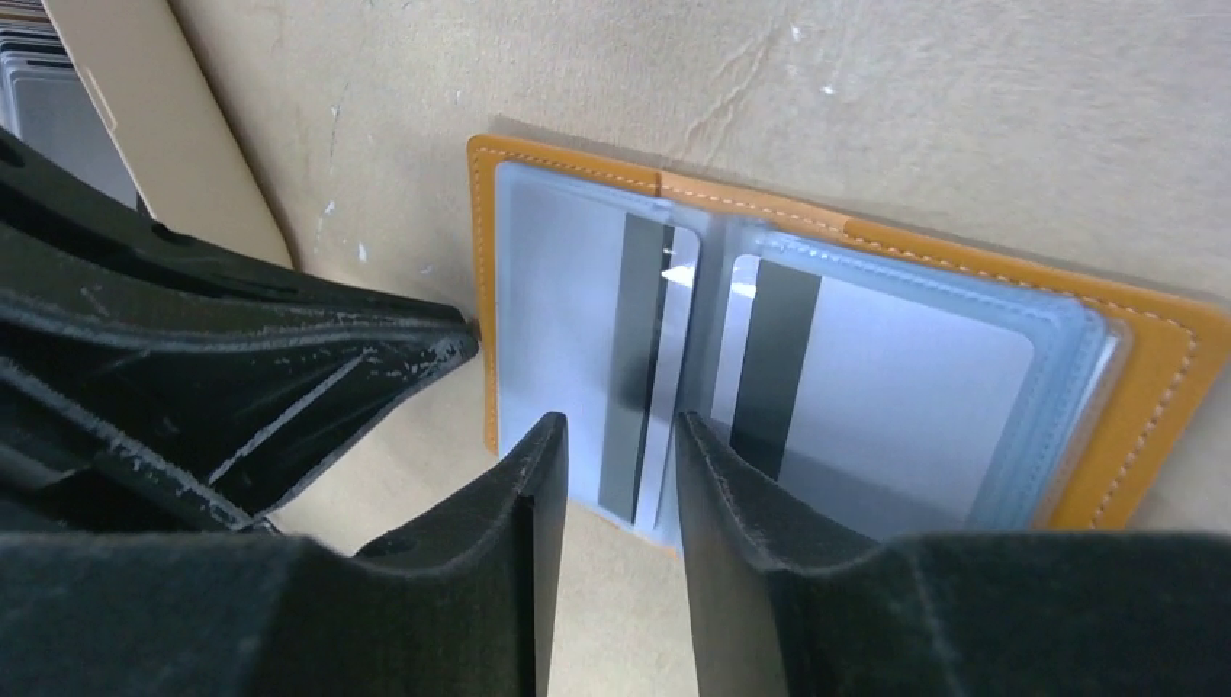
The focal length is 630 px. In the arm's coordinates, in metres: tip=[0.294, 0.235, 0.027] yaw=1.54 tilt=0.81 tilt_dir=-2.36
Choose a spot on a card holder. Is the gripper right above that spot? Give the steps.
Card holder: pixel (1105, 330)
Spot straight below the gripper: (646, 407)
Error right in the image: about 0.086 m
Error up in the image: about 0.038 m
Image right, in the arm's axes = (cos(yaw), sin(yaw)) = (cos(1.54), sin(1.54)) = (0.031, 1.000)
Image up, in the arm's axes = (-sin(yaw), cos(yaw)) = (-1.000, 0.031)
Move = error right * image right + error up * image up = 0.086 * (0.031, 1.000) + 0.038 * (-1.000, 0.031) = (-0.035, 0.087) m
Goal = tip + move = (0.294, 0.235) + (-0.035, 0.087) = (0.259, 0.322) m
Length of the move = sqrt((-0.035)^2 + 0.087^2) = 0.094 m
Lined up (within 0.02 m)? 0.094 >= 0.02, so no
